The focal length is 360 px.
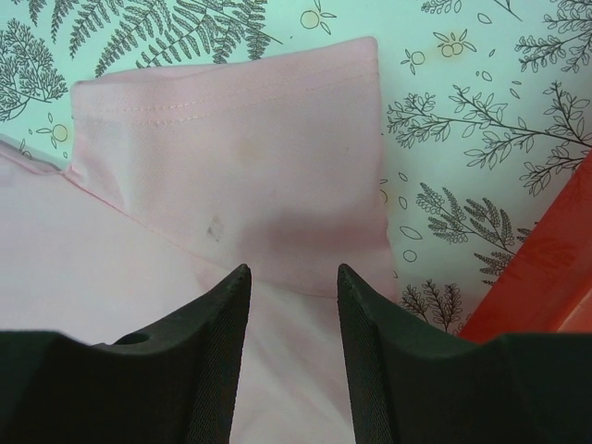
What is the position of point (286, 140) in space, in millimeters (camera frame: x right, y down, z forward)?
(-5, -41, 176)

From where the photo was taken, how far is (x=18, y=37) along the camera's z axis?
0.189 meters

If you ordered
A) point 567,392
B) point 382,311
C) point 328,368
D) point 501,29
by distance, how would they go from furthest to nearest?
1. point 328,368
2. point 501,29
3. point 382,311
4. point 567,392

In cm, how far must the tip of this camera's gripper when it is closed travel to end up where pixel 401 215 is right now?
6.2

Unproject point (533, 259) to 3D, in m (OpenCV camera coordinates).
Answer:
(0.091, 0.013, 0.138)

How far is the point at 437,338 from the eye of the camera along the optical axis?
0.244 ft

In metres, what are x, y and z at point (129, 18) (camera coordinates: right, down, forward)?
(-0.082, -0.103, 0.178)

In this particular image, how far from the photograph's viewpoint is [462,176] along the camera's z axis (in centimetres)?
16.6

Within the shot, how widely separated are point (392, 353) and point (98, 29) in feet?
0.675

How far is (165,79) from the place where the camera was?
0.179 meters

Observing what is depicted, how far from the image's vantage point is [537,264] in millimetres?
130

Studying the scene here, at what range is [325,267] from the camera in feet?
0.600

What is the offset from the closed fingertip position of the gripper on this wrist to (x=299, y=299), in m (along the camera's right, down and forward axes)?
(0.003, 0.019, 0.039)

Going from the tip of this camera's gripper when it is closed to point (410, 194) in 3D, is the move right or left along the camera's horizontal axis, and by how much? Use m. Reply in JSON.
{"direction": "right", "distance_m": 0.055}

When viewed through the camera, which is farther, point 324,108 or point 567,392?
point 324,108

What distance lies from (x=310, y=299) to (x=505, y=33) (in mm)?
149

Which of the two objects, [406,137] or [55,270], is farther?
[55,270]

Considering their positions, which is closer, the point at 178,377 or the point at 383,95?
the point at 178,377

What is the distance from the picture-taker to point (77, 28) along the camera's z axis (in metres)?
0.183

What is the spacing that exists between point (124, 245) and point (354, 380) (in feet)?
0.491

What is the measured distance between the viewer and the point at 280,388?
19.8 centimetres

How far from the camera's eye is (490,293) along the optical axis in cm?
15.7

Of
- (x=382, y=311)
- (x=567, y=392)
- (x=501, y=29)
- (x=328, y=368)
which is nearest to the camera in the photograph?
(x=567, y=392)

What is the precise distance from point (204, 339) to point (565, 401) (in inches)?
2.51

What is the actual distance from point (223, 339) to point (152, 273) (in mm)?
122

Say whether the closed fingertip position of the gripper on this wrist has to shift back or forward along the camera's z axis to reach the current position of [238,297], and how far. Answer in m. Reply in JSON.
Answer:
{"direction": "back", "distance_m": 0.035}

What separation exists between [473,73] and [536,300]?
10.2 centimetres
